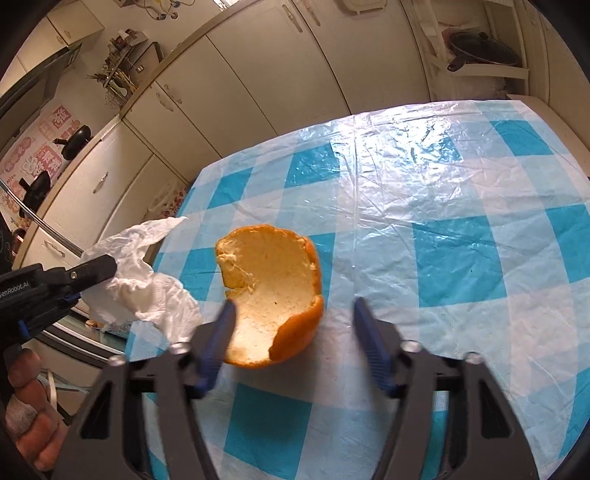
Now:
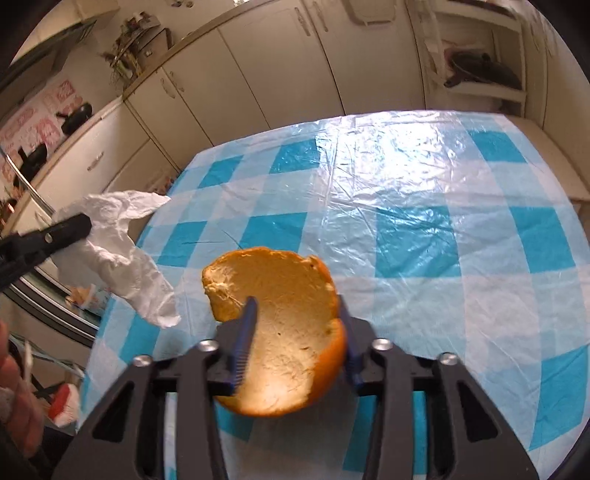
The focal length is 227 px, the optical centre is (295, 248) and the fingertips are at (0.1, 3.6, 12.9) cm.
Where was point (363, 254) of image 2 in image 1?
[403, 281]
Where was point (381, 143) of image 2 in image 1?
[403, 143]
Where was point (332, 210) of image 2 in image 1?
[363, 229]
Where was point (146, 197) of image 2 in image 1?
[162, 223]
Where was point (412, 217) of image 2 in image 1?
[451, 232]
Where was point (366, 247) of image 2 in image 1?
[407, 272]
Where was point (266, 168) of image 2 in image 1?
[281, 182]
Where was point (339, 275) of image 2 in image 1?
[381, 308]
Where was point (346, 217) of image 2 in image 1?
[380, 237]
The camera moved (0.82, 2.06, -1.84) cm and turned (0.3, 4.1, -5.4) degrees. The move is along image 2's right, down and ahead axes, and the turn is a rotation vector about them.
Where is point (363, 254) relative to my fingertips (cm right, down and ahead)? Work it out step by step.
Same point in image 1: (403, 281)
Lens distortion: too large to triangulate
Depth ≈ 13.9 cm
Right of the camera = (x − centre x) × depth ÷ focal length = (363 − 295) × 13.9 ÷ 227 = 4.2 cm
Down from the camera = (y − centre y) × depth ÷ focal length = (254 − 248) × 13.9 ÷ 227 = 0.4 cm
From the fingertips = (right, down, depth) − fingertips = (4.2, 0.4, 13.9) − (0.1, 3.6, 12.9) = (4.1, -3.2, 1.0) cm
Would the fingertips close on that exact spot? no
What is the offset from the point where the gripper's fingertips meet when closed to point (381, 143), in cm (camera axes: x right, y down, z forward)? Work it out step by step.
Same point in image 1: (403, 143)
Lens distortion: too large to triangulate
Depth ≈ 19.6 cm
Right of the camera ≈ 8.4 cm
Down from the camera ≈ -10.4 cm
From the fingertips = (right, down, depth) − fingertips = (8.4, -10.4, 19.6) − (0.1, 3.6, 12.9) = (8.3, -14.0, 6.7) cm
Would the fingertips close on that exact spot? no
